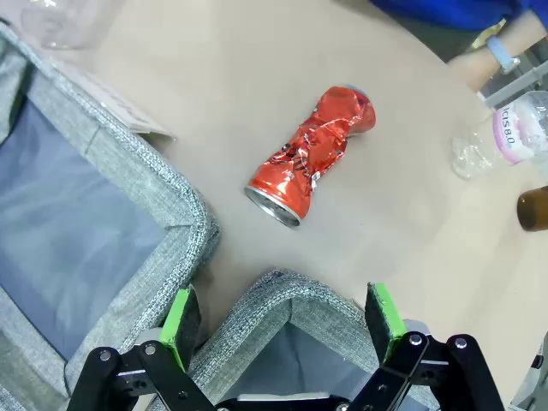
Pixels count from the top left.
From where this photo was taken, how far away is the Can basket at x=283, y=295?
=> 16.3 centimetres
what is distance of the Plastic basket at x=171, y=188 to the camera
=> 16.6 centimetres
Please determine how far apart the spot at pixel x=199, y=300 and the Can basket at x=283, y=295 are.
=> 10.9 centimetres
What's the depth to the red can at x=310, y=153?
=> 23.1 centimetres
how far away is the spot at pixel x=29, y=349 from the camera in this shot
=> 19.7 centimetres
